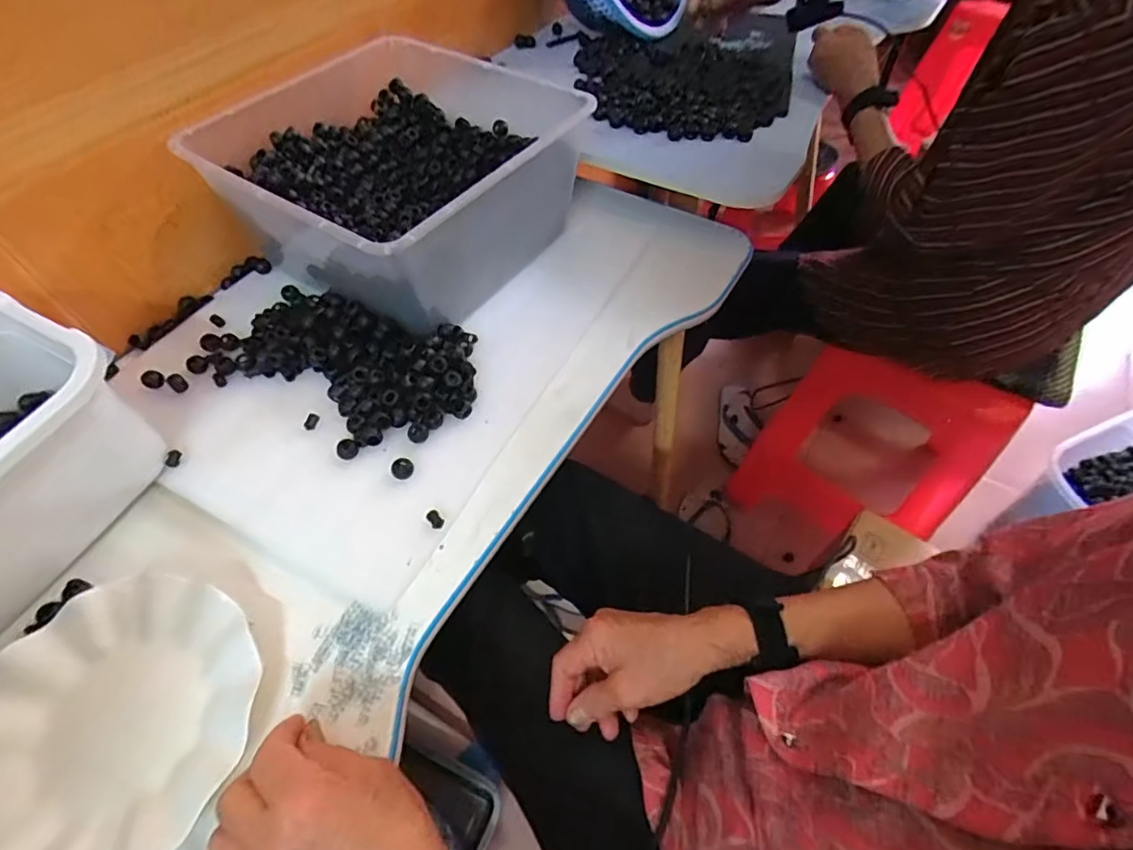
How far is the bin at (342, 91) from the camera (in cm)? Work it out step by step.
Edges: (181, 131), (549, 247)
Actual size ≈ 40.0 cm
Size in pixels = √((549 − 181)² + (247 − 131)²) = 386 px
Focal length ≈ 550 px
Depth = focal length × actual size / size in pixels = 550 × 40.0 / 386 = 57.0 cm
